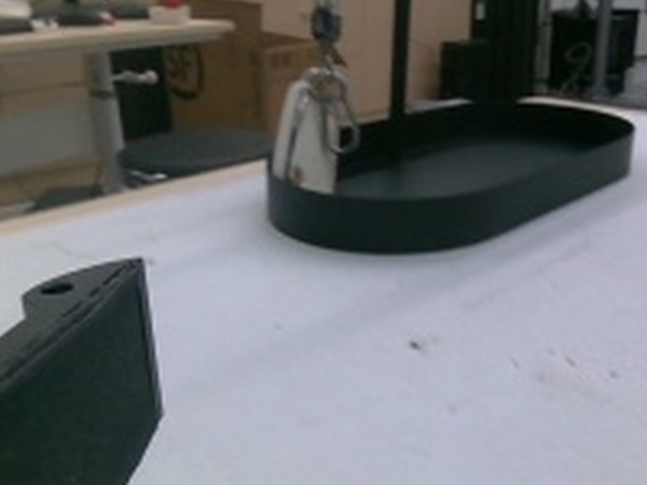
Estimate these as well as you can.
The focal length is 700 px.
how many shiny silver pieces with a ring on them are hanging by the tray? There is one.
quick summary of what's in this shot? A shiny silver piece with a metal ring hangs at the edge of a black rounded tray on a white surface, with a dark gripper part at lower left and a blurry room with another table behind.
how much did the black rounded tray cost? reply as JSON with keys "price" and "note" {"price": null, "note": "can't tell the price from a photo"}
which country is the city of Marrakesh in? Morocco
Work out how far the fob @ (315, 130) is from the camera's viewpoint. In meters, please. 0.390 m.
